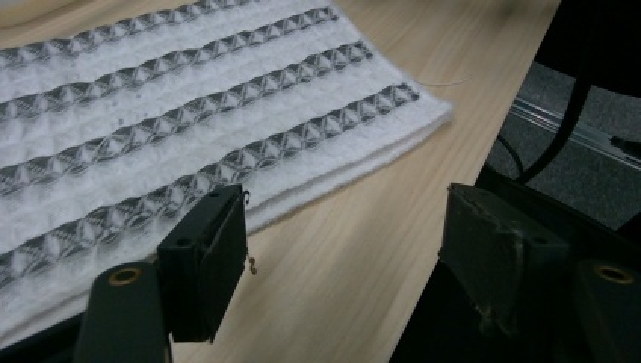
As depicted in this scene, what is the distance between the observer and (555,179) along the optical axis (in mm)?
959

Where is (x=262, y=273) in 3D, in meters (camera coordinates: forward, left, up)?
(0.117, 0.021, -0.033)

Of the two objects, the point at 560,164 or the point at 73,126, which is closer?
the point at 73,126

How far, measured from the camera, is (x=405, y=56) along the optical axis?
18.6 cm

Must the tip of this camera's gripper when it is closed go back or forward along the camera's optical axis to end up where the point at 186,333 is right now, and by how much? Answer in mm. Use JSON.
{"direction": "back", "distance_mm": 46}

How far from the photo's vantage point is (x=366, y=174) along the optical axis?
14.1 cm

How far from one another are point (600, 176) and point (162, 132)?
122.6 cm

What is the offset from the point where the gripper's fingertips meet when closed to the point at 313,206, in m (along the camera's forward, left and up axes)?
(0.019, 0.012, -0.002)

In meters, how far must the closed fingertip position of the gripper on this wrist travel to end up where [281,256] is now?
0.032

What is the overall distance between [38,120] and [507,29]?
26.1 centimetres

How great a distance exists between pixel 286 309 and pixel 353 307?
23mm

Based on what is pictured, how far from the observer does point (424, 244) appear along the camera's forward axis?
0.418 feet

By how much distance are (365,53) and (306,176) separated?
3.35 inches

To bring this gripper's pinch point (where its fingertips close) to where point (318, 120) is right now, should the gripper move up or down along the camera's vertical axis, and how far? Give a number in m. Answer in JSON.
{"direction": "up", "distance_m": 0.036}

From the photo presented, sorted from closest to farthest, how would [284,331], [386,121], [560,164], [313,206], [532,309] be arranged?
1. [532,309]
2. [284,331]
3. [313,206]
4. [386,121]
5. [560,164]

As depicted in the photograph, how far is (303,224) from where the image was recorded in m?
0.128

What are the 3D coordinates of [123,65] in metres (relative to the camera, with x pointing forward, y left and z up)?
(0.162, 0.098, 0.058)

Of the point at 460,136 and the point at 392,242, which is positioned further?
the point at 460,136

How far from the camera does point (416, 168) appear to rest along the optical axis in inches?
5.75

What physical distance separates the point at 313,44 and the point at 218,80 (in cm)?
5.6

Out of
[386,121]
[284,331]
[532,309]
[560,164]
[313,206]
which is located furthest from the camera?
[560,164]

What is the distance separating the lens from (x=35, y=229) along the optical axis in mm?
115

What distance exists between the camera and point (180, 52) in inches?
6.65

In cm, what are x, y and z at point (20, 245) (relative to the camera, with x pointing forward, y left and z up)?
(11.2, 10.3, -2.2)

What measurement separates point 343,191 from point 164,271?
8.4cm

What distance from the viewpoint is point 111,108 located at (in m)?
0.147

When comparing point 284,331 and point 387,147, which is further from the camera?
point 387,147
